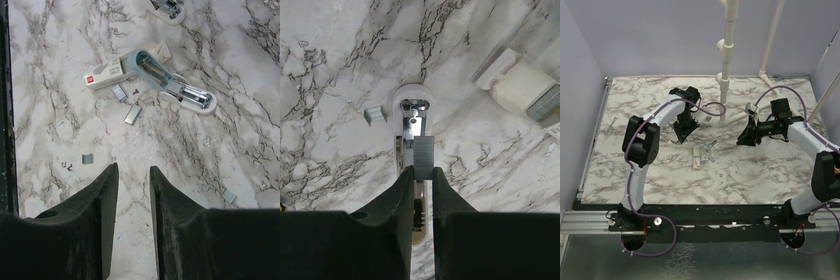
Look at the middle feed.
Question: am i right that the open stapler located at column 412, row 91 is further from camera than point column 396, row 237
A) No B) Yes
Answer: B)

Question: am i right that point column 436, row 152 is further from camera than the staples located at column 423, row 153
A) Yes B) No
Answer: A)

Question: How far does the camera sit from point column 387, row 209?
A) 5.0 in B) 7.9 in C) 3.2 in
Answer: C)

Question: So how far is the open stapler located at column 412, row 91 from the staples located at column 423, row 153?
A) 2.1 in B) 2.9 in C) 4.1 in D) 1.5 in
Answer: D)

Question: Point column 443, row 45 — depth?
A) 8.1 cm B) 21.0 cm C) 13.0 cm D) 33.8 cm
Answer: C)

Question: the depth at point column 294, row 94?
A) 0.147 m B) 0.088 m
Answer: A)

